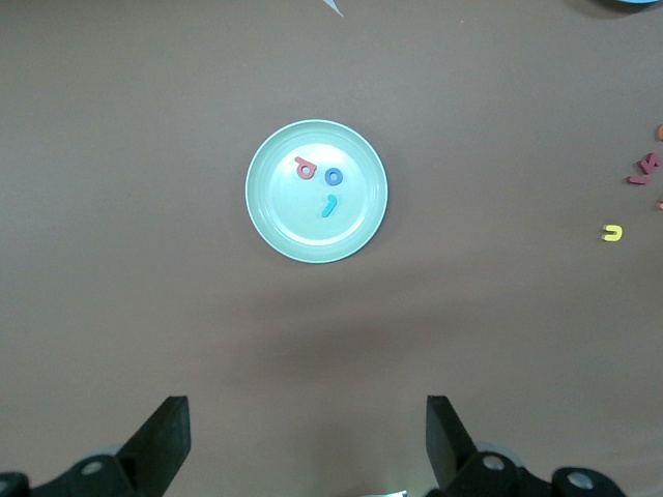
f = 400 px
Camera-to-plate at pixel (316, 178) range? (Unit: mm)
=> 572 mm
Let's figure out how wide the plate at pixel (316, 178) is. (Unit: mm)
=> 196 mm
